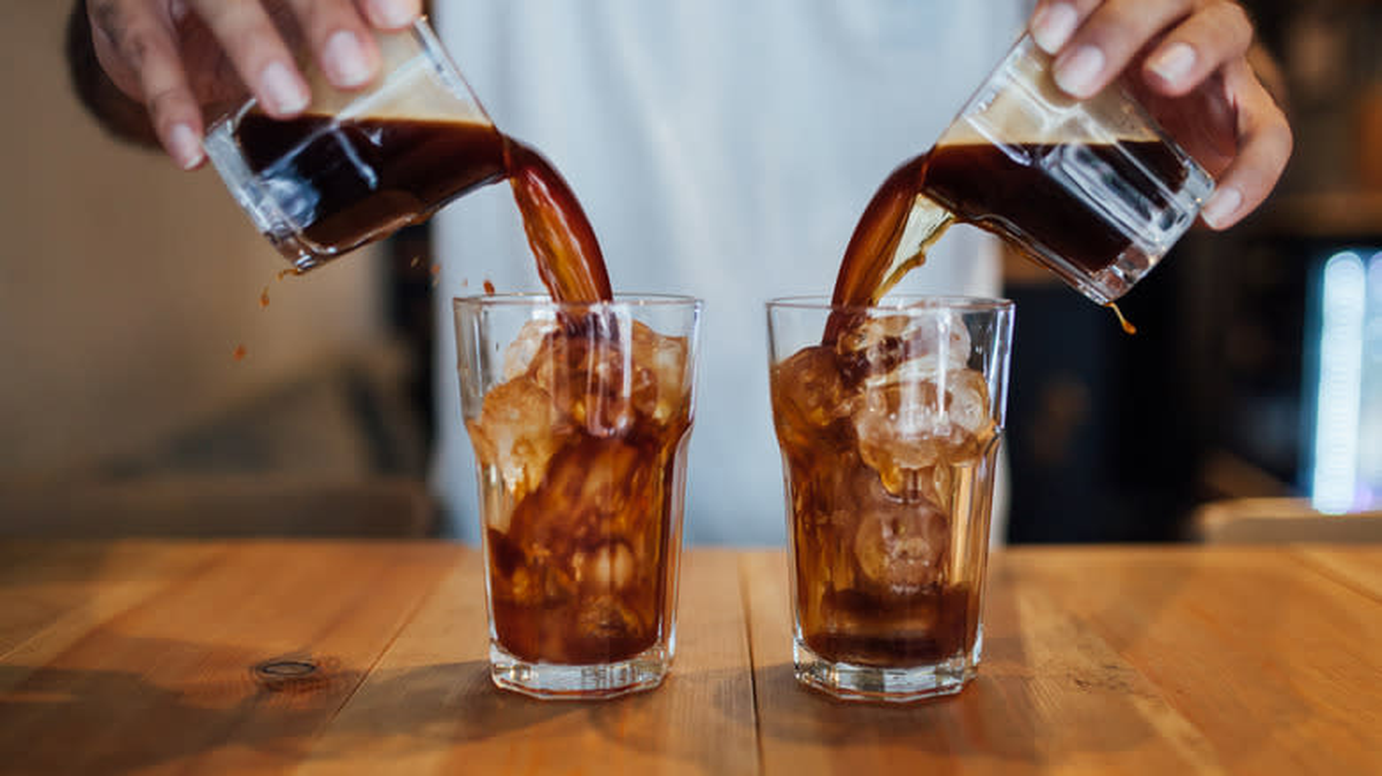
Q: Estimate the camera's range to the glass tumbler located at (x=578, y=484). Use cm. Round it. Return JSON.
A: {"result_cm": 64}
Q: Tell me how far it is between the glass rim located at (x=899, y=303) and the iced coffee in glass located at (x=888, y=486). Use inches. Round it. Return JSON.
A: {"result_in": 3}
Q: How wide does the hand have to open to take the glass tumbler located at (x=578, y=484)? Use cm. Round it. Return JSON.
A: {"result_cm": 7}
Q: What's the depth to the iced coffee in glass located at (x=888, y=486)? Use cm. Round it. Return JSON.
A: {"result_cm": 64}
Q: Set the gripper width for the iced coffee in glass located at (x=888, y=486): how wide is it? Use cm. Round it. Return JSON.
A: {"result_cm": 7}
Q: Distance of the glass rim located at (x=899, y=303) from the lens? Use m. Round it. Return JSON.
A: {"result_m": 0.68}
